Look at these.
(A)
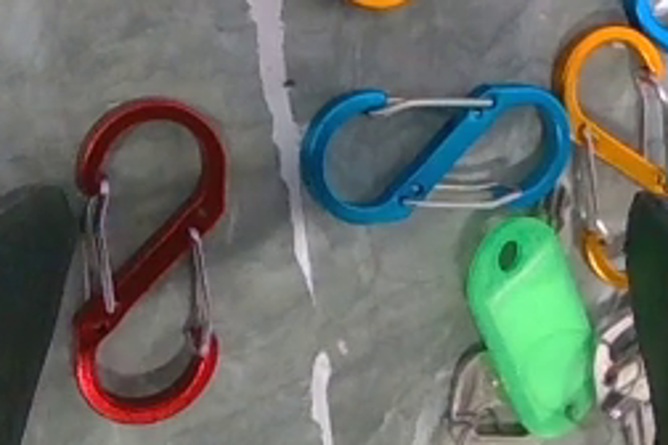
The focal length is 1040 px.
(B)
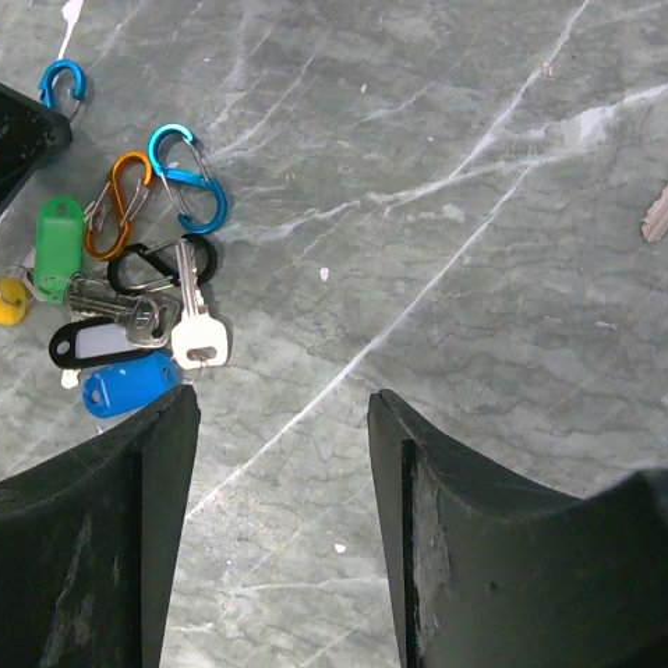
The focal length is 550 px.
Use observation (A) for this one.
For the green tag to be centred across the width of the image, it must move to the left.
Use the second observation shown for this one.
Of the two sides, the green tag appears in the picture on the left.
